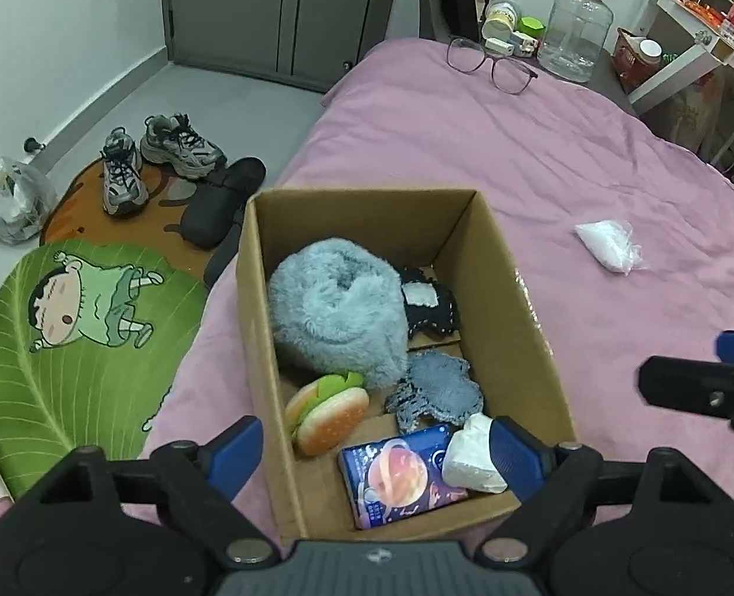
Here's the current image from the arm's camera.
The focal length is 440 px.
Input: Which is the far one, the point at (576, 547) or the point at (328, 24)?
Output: The point at (328, 24)
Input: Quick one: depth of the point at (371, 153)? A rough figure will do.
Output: 17 inches
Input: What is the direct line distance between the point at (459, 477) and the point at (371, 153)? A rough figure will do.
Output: 13 inches
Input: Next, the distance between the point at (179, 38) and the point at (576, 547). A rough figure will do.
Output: 67 inches
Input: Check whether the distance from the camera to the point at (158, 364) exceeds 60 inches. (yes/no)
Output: No
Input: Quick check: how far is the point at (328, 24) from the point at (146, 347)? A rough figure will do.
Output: 40 inches
